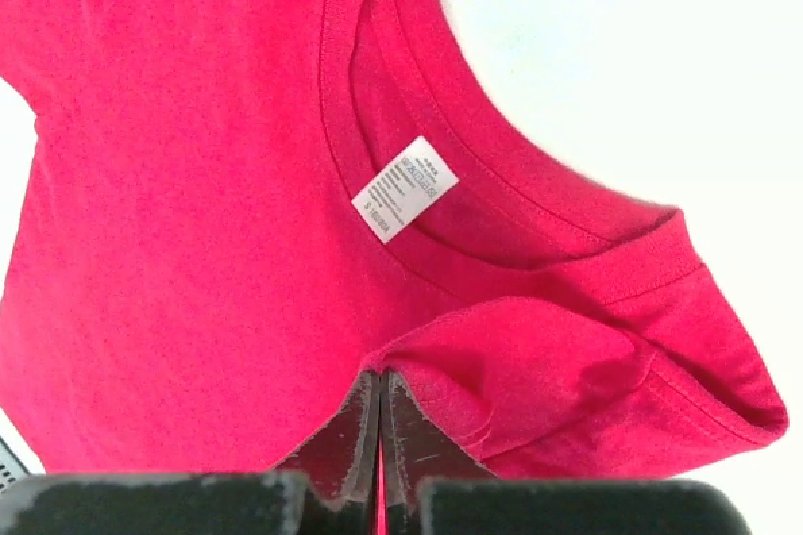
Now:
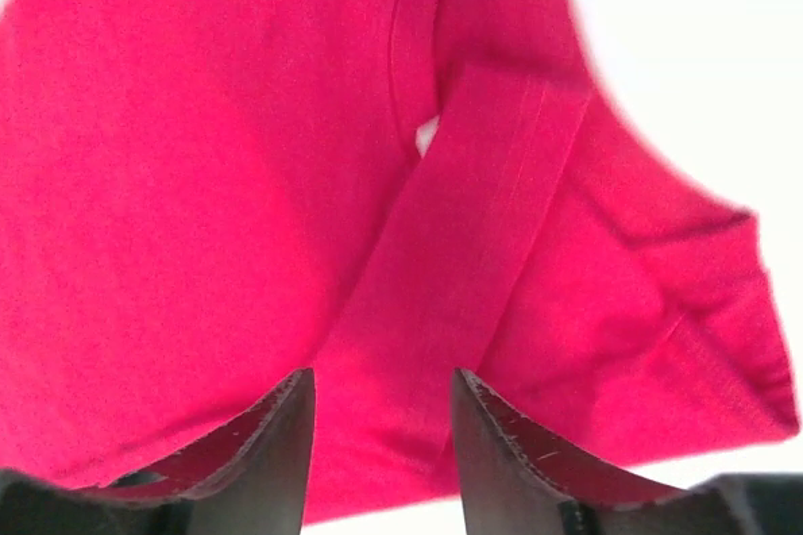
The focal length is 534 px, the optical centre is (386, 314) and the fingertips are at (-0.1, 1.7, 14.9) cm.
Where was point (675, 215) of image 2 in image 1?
[606, 228]
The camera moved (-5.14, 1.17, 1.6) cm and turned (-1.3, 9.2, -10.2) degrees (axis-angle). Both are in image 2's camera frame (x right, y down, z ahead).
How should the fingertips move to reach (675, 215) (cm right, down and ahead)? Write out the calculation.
Same point in image 1: (606, 228)
Lens distortion: small
Without the rotation = (606, 228) rotated by (1.3, -9.2, 10.2) degrees = (524, 251)
Parallax in x = 524 - 675 = -151 px
Pixels from centre = 524 - 386 = 138 px
Depth = (focal length · move right - pixels from centre · move ahead) / parallax = (534 · (-5.14) - 138 · 1.6) / (-151) = (-2744.76 - 220.8) / (-151) = -2965.56 / (-151) = 19.6 cm
Right of the camera = (x - centre x) · depth / focal length = (675 - 386) · 19.6 / 534 = 10.6 cm
Down from the camera = (y - centre y) · depth / focal length = (215 - 314) · 19.6 / 534 = -3.6 cm
From the fingertips = (right, down, depth) - fingertips = (10.6, -3.6, 19.6) - (-0.1, 1.7, 14.9) = (10.7, -5.3, 4.7) cm
Between the fingers? no
